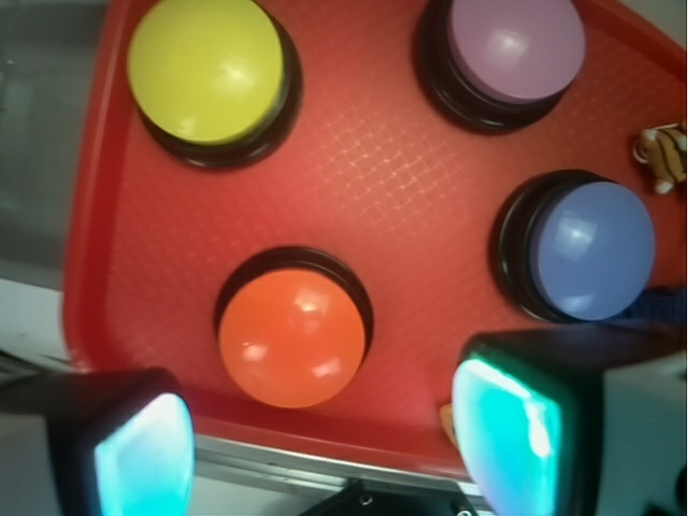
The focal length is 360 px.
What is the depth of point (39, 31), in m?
0.175
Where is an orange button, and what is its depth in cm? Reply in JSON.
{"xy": [292, 332], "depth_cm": 16.2}
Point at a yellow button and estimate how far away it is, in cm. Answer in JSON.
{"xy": [206, 59], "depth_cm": 14.7}
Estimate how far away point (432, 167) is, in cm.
19.0
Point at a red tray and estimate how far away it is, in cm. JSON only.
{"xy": [378, 183], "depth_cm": 19.0}
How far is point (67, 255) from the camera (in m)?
0.175
